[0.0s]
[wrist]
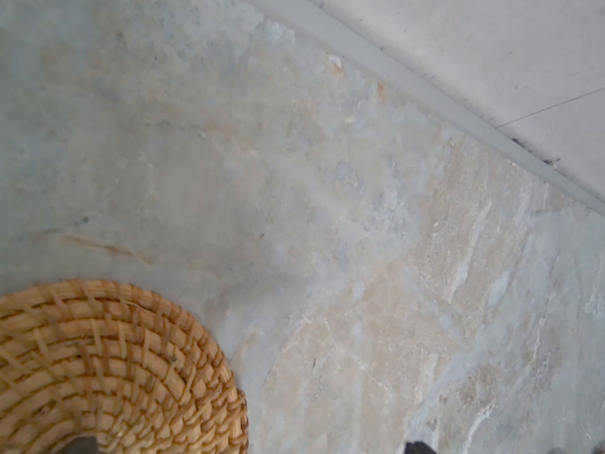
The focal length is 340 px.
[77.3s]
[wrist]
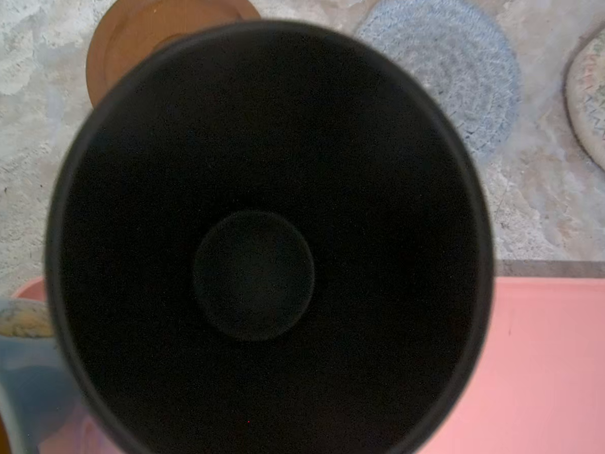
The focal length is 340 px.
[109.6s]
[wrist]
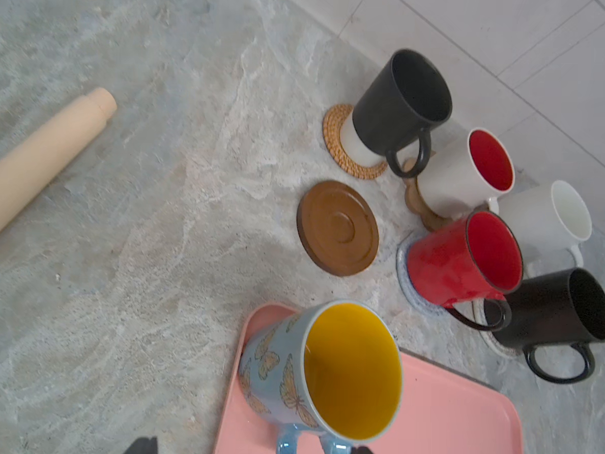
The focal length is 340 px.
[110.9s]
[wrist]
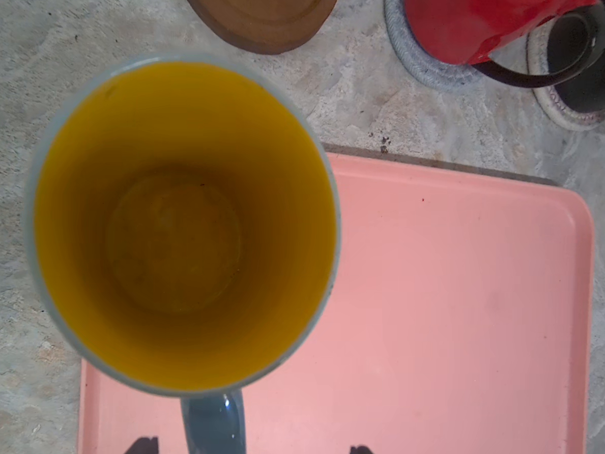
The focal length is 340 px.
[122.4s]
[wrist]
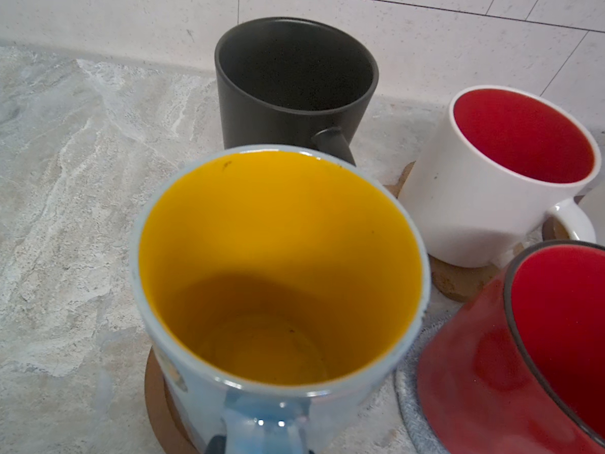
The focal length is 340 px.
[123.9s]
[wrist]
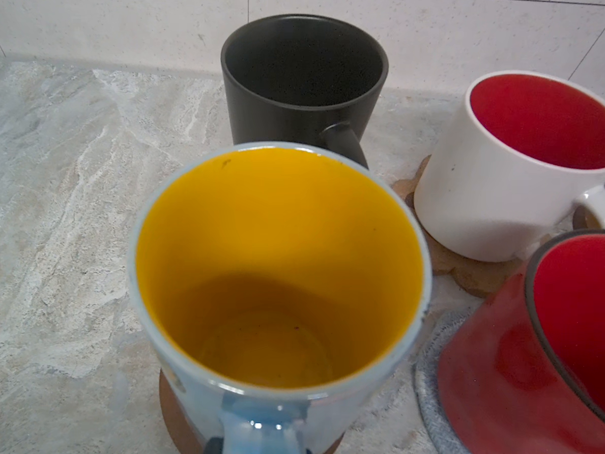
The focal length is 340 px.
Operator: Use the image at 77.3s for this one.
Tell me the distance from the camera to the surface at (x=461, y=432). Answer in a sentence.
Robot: Looking through the camera, the surface at (x=461, y=432) is about 0.186 meters away.
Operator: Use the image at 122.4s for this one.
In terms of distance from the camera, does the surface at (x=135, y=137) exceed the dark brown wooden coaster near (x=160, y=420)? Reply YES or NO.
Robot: YES
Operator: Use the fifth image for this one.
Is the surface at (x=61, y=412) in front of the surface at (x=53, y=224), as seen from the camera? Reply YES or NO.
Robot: YES
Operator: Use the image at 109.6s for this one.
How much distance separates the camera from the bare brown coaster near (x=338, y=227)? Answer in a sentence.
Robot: Seen from the camera, the bare brown coaster near (x=338, y=227) lies at a depth of 0.421 meters.
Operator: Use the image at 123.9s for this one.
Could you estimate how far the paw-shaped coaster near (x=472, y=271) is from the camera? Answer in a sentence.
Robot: The camera depth at the paw-shaped coaster near (x=472, y=271) is 0.253 meters.
